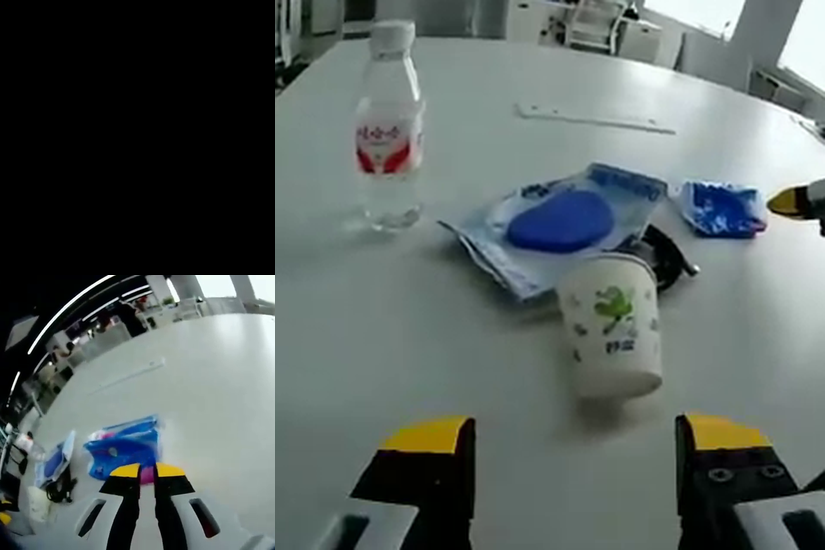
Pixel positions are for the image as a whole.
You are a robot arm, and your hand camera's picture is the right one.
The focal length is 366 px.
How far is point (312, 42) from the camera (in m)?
2.812
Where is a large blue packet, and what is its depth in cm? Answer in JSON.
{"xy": [557, 220], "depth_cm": 32.2}
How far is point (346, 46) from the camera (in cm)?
70.5
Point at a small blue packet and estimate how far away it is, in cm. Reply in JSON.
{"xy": [718, 208], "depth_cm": 43.7}
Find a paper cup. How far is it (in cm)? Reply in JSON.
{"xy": [611, 327], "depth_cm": 20.6}
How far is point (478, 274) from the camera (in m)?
0.279
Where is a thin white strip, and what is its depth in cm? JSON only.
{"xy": [592, 118], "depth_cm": 57.7}
